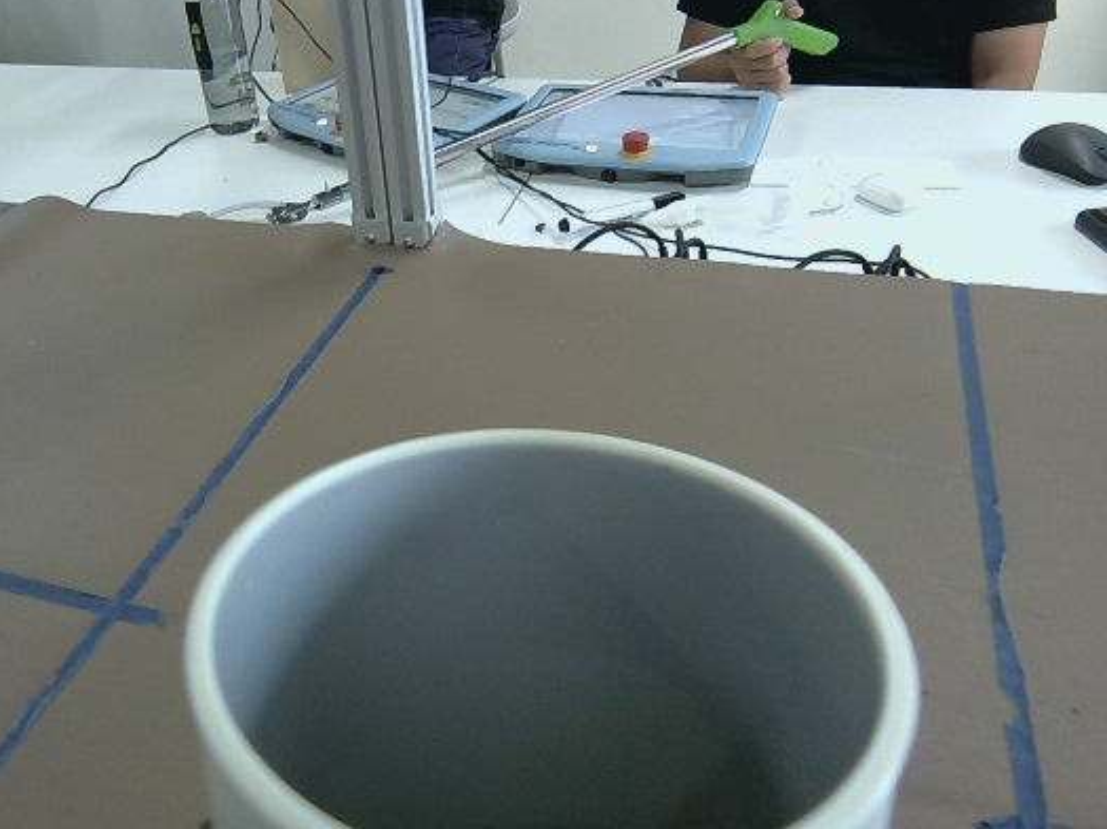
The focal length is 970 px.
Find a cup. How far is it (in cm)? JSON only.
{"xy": [509, 627], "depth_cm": 15.8}
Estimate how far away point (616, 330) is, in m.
0.646
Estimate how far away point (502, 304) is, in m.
0.685
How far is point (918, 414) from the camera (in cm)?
54.7
